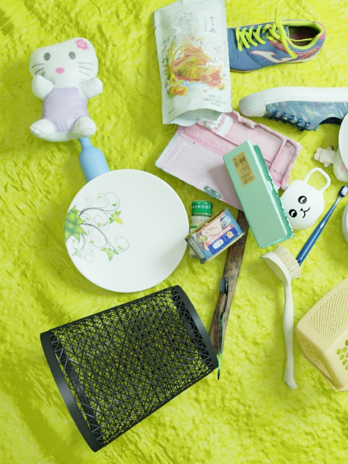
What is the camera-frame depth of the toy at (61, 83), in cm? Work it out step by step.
Opposite edges: (67, 39), (67, 141)
True span across the view ~ 18.9 cm
Span in pixels = 141 - 39 = 102 px
Focal length ~ 590 px
Depth = focal length * true span / span in pixels = 590 * 18.9 / 102 = 109.3 cm
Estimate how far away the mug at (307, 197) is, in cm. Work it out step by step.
Opposite edges: (284, 212), (330, 181)
True span across the view ~ 10.4 cm
Span in pixels = sqrt((330 - 284)**2 + (212 - 181)**2) = 55 px
Depth = focal length * true span / span in pixels = 590 * 10.4 / 55 = 111.6 cm
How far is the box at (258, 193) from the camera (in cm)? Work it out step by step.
Opposite edges: (238, 145), (277, 243)
True span across the view ~ 18.8 cm
Span in pixels = sqrt((277 - 238)**2 + (243 - 145)**2) = 105 px
Depth = focal length * true span / span in pixels = 590 * 18.8 / 105 = 105.6 cm
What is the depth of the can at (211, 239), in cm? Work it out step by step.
Opposite edges: (192, 251), (236, 221)
True span across the view ~ 9.8 cm
Span in pixels = sqrt((236 - 192)**2 + (251 - 221)**2) = 53 px
Depth = focal length * true span / span in pixels = 590 * 9.8 / 53 = 109.1 cm
